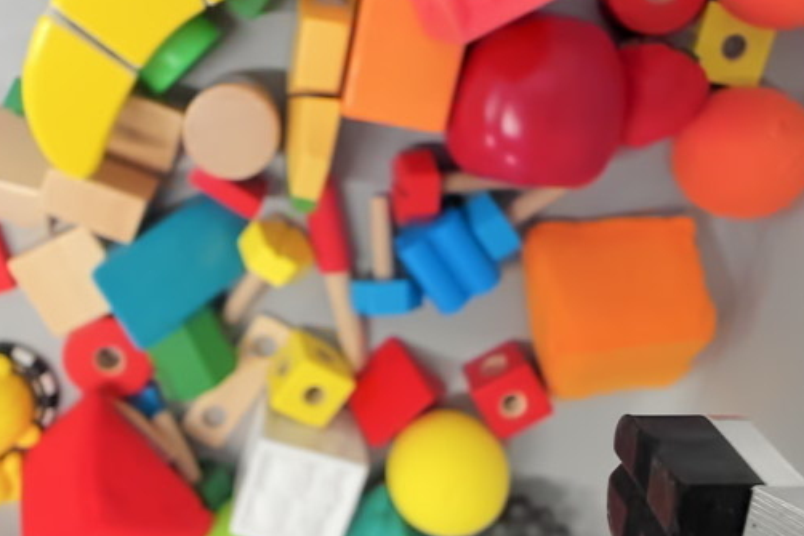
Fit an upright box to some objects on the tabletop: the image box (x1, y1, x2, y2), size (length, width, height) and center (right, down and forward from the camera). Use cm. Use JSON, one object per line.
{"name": "orange foam cube", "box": [524, 216, 716, 398], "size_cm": [8.5, 8.1, 5.1], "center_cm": [10.3, 2.0, 41.6]}

